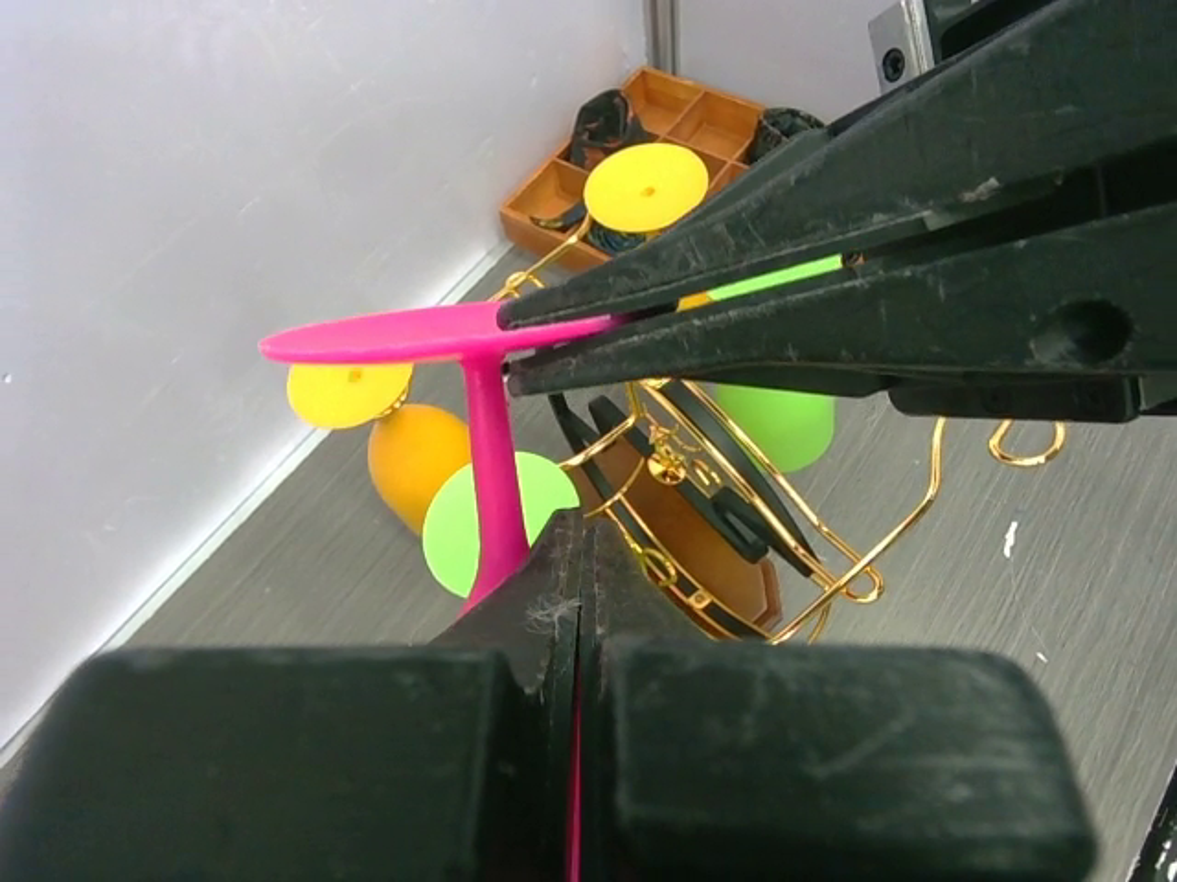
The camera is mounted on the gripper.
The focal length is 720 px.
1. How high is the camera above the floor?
The camera is at 57.2 cm.
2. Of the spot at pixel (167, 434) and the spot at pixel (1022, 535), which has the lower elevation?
The spot at pixel (1022, 535) is lower.
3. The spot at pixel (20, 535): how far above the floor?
Its height is 13.4 cm.
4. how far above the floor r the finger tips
I'd estimate 43.4 cm.
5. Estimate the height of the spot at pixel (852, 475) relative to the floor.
Its height is 0.0 cm.
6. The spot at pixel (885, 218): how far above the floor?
Its height is 50.2 cm.
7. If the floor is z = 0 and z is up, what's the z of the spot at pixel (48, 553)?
Its height is 10.4 cm.
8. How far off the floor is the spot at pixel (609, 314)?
Its height is 48.6 cm.
